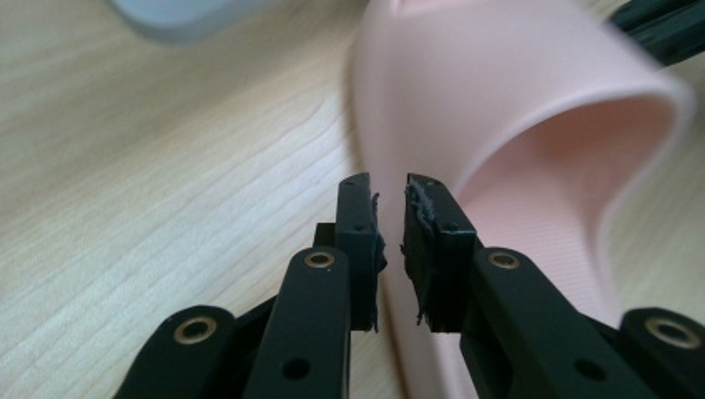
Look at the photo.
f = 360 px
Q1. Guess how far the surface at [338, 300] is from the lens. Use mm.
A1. Around 63 mm.

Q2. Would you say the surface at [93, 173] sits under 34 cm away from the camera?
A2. Yep.

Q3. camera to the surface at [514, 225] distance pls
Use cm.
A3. Around 17.6 cm.

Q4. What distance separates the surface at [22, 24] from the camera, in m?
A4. Around 0.155 m.

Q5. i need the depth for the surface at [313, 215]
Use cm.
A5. Around 15.7 cm.

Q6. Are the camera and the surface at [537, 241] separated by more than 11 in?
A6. Nope.

